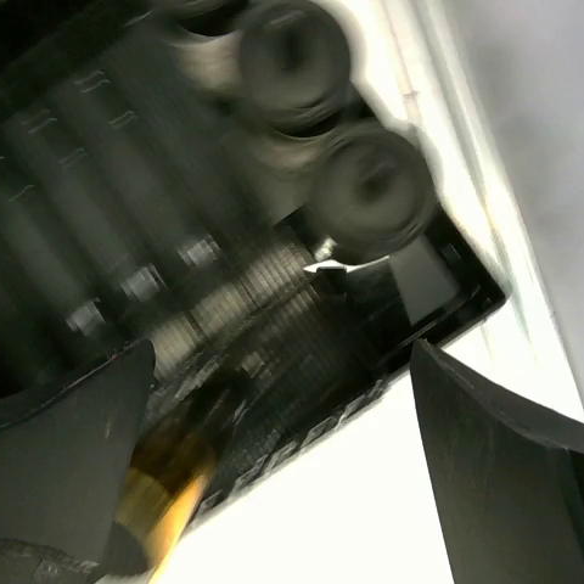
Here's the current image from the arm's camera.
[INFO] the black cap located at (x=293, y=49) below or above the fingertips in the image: above
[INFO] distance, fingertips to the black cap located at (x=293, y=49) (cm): 14.3
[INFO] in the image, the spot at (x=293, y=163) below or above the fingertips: above
